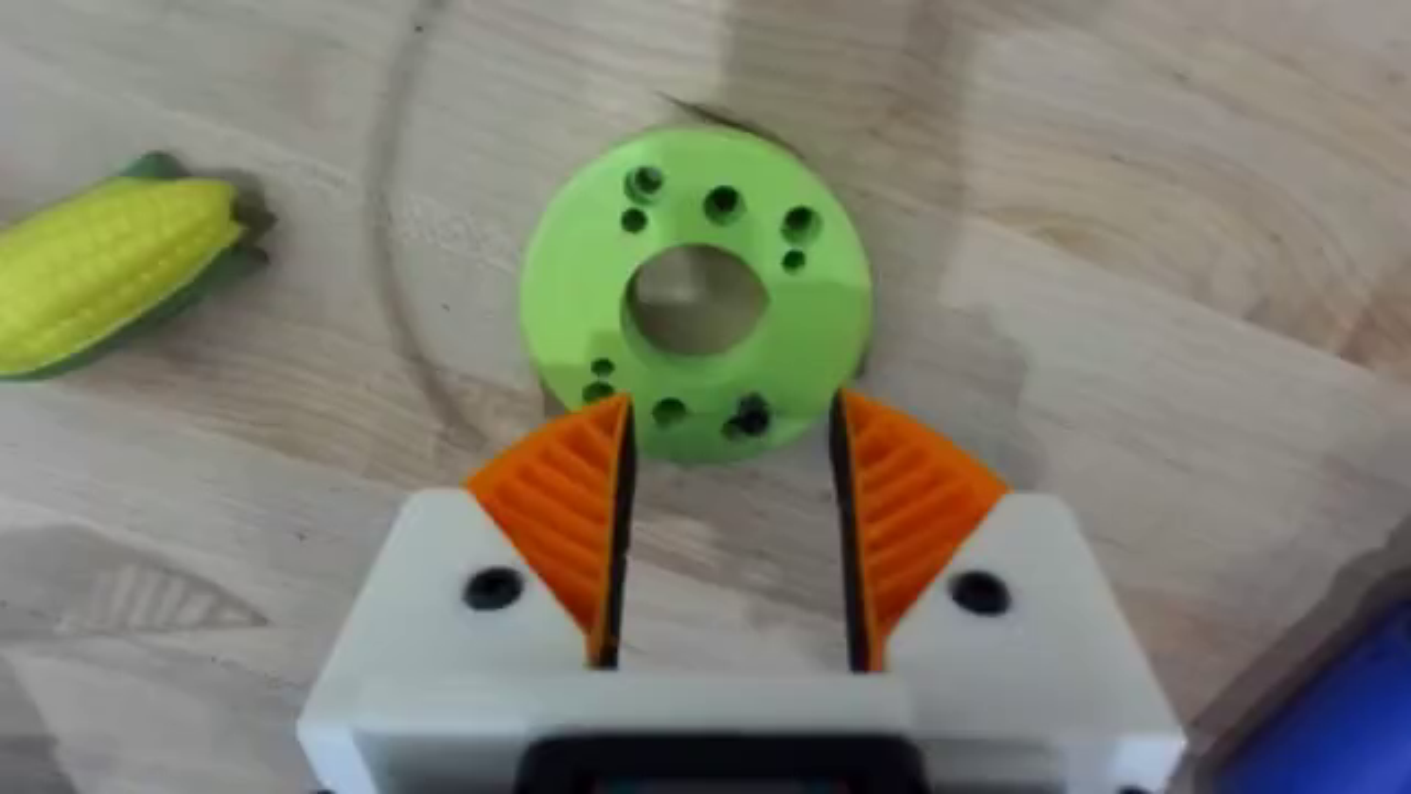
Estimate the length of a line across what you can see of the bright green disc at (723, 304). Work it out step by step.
Physical size ~ 8.6 cm
Endpoints: (552, 205), (847, 377)
Apparent size = sqrt((847 - 552)**2 + (377 - 205)**2) = 341 px
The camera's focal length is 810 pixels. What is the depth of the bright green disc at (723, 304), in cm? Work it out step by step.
Depth = focal length * physical size / apparent size = 810 * 8.6 / 341 = 20.4 cm
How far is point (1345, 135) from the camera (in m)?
0.204
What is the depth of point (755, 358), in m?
0.208
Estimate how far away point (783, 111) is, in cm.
20.1
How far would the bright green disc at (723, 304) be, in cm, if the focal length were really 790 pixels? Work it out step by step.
Depth = focal length * physical size / apparent size = 790 * 8.6 / 341 = 19.9 cm
